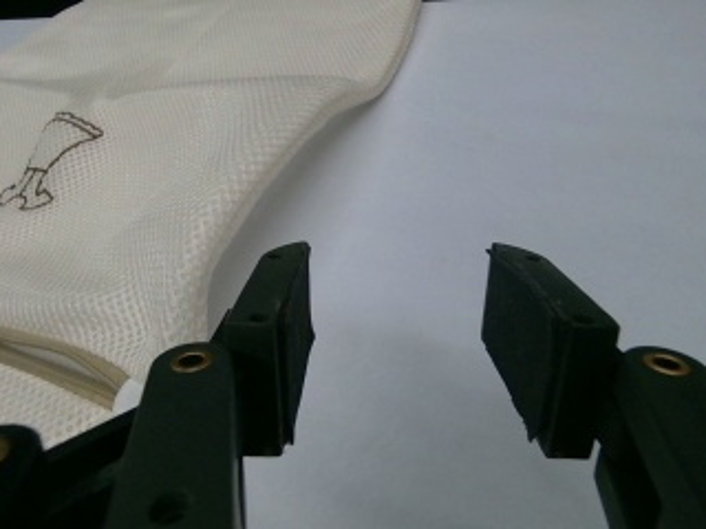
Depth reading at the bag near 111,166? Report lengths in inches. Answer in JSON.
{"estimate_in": 11.7}
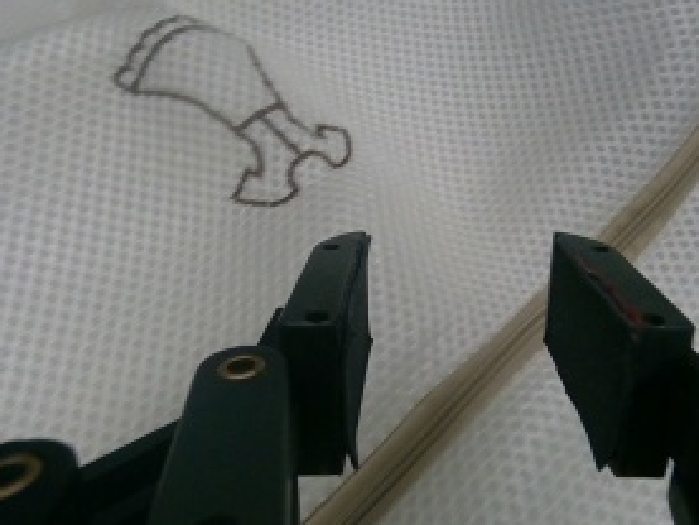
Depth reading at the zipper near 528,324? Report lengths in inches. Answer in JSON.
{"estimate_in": 6.4}
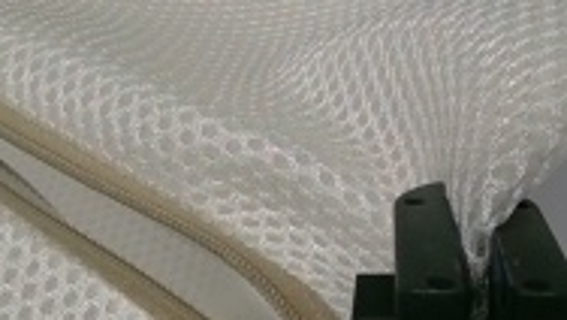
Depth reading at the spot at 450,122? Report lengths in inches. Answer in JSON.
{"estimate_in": 4.6}
